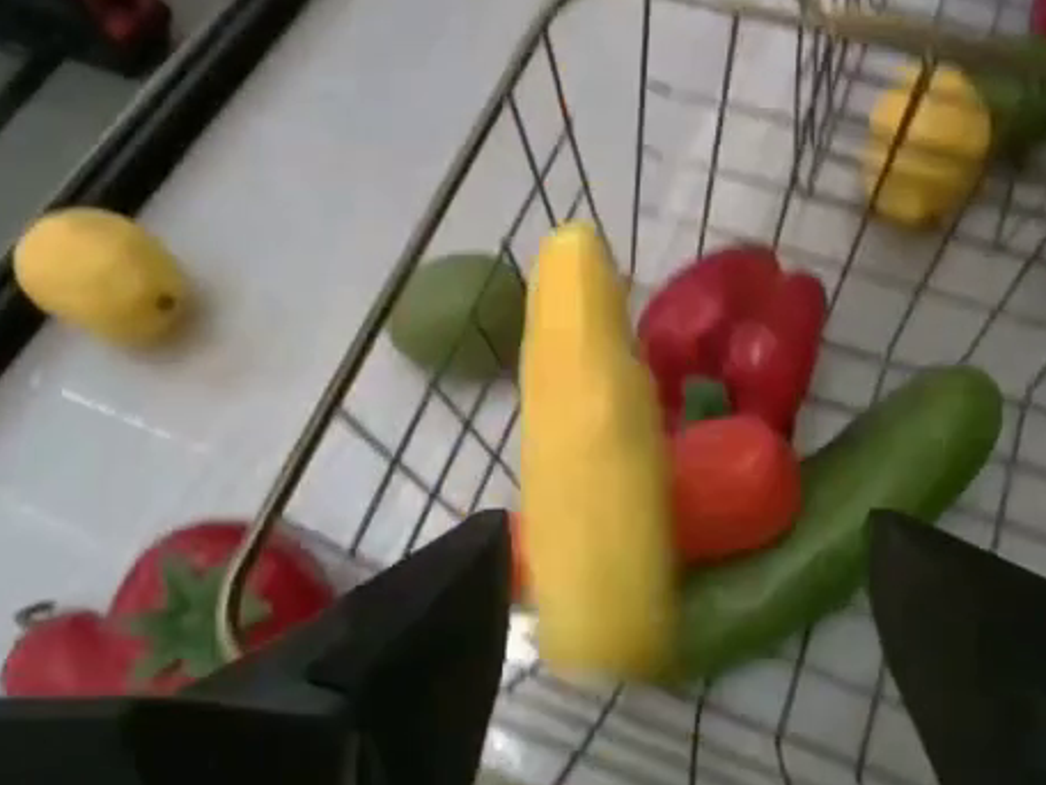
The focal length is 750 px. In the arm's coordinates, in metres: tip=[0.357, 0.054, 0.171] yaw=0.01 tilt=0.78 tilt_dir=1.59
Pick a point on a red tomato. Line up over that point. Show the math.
Red tomato: at (737, 469)
Going straight down, the gripper lands at: (657, 672)
Gap right in the picture ≈ 0.022 m
Gap up in the picture ≈ 0.050 m
Picture right, in the arm's axes = (cos(yaw), sin(yaw)) = (cos(0.01), sin(0.01)) = (1.000, 0.010)
Picture up, in the arm's axes = (-sin(yaw), cos(yaw)) = (-0.010, 1.000)
Move = gap right * picture right + gap up * picture up = 0.022 * (1.000, 0.010) + 0.050 * (-0.010, 1.000) = (0.021, 0.050) m
Target = tip + move = (0.357, 0.054) + (0.021, 0.050) = (0.378, 0.104) m
Distance to move = sqrt(0.021^2 + 0.050^2) = 0.054 m
Lined up already (within 0.02 m)? 0.054 >= 0.02, so no
